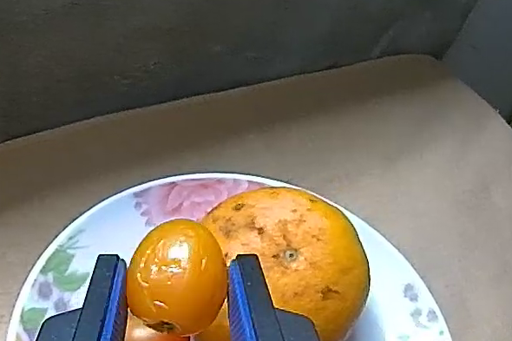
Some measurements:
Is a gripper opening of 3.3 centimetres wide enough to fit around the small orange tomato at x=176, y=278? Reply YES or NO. YES.
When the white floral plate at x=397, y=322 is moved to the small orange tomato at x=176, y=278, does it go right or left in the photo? left
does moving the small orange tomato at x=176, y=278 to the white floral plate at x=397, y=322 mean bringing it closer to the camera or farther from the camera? farther
